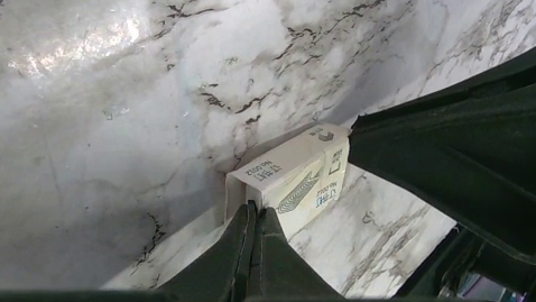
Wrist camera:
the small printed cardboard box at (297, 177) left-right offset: right: 14 millimetres
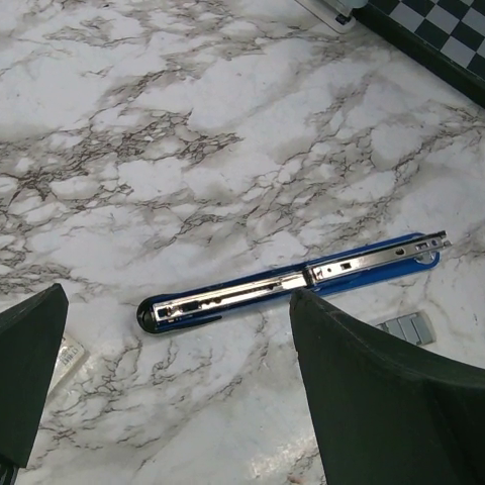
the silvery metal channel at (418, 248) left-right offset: right: 205 millimetres
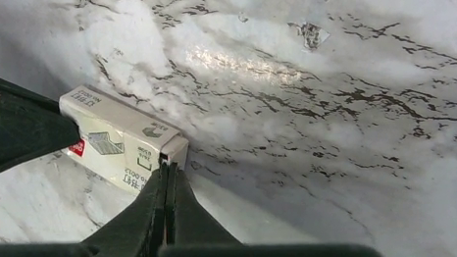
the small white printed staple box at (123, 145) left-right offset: left: 19 millimetres
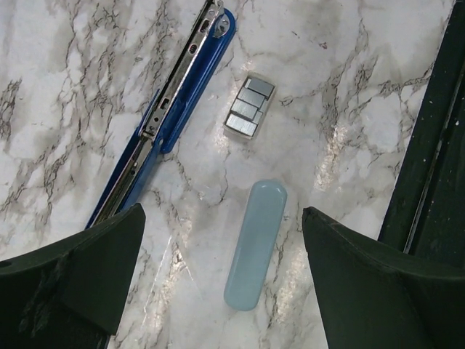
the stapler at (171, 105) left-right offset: left: 47 millimetres
